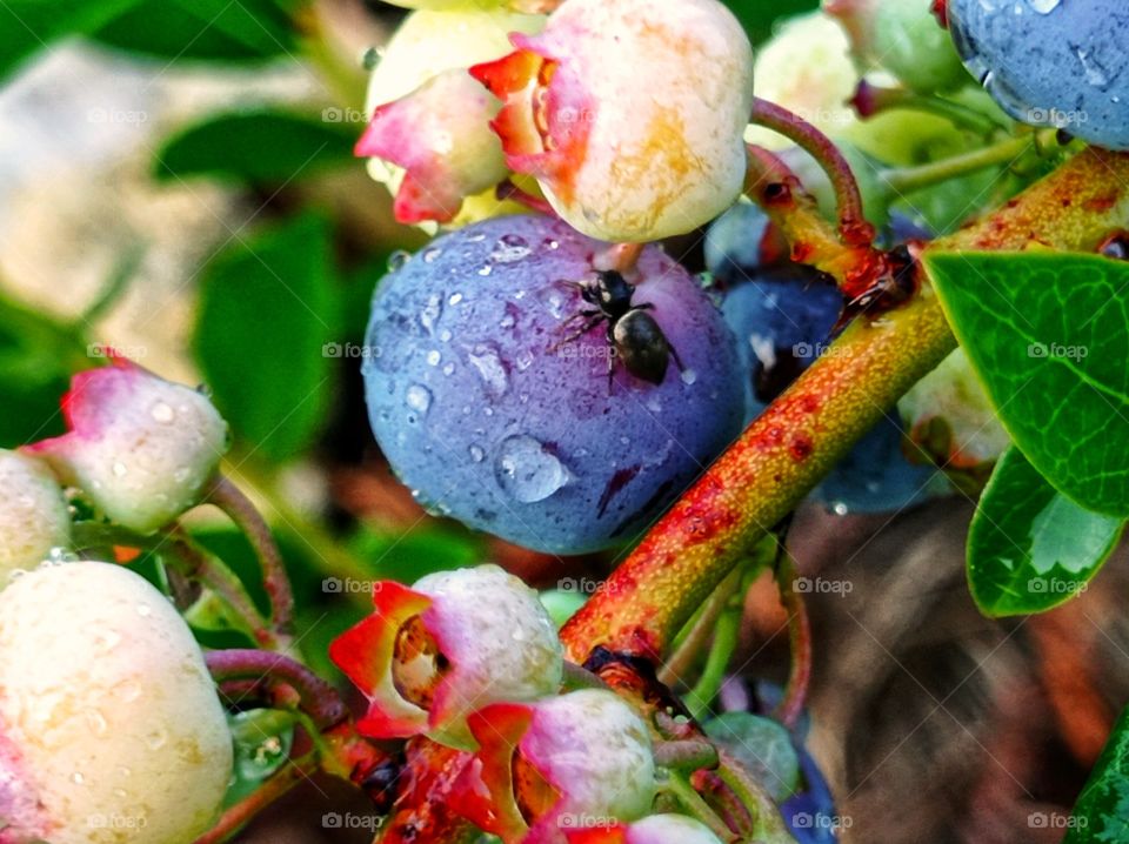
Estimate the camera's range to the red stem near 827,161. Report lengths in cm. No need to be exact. Somewhere near 9cm.
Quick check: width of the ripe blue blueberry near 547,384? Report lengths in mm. Close to 15mm.
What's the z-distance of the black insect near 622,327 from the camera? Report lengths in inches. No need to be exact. About 3in from the camera.
